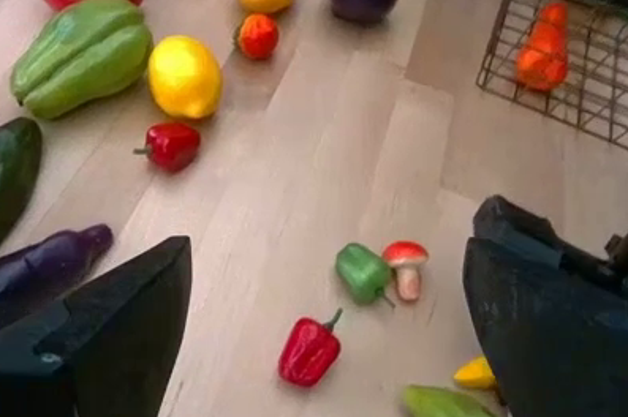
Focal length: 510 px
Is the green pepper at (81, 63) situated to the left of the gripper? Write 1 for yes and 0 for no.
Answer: 1
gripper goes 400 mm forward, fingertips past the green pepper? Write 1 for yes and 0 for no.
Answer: 1
